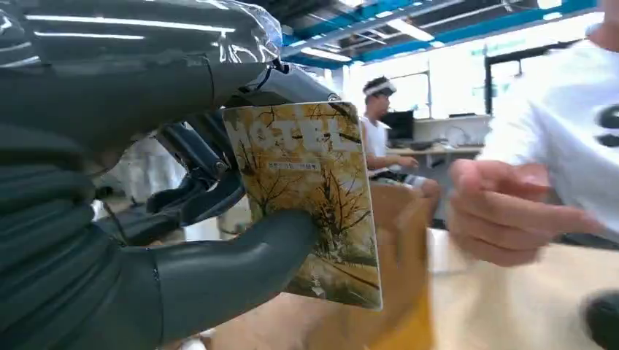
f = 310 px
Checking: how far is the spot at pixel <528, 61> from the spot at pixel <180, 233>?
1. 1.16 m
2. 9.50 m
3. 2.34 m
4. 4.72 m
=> 4.
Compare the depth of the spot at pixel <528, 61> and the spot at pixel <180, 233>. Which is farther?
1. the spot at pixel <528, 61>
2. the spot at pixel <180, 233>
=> 1.
